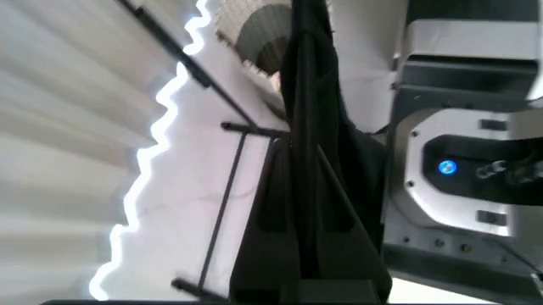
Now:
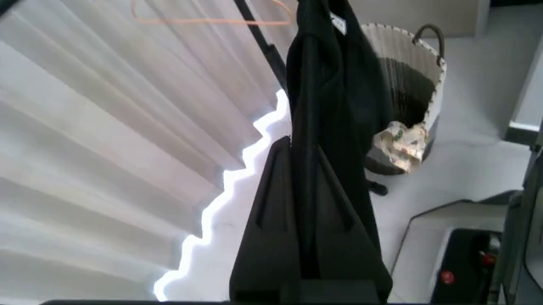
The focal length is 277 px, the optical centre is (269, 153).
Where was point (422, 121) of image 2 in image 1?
hidden
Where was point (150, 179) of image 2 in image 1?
[45, 181]
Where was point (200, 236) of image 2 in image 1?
[127, 224]
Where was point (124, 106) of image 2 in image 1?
out of view
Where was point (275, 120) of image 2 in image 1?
[179, 87]
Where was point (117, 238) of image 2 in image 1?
[23, 256]
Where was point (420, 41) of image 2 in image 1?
out of view
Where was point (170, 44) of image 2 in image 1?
[12, 14]
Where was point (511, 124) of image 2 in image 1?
[390, 57]
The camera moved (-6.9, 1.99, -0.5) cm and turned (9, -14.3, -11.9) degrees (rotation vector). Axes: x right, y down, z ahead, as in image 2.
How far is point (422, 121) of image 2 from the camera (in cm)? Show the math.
Same point in image 1: hidden, so can't triangulate
Depth by eye ≈ 72.2 cm
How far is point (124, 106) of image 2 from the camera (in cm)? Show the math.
Same point in image 1: out of view, so can't triangulate
Depth by eye ≈ 95.8 cm
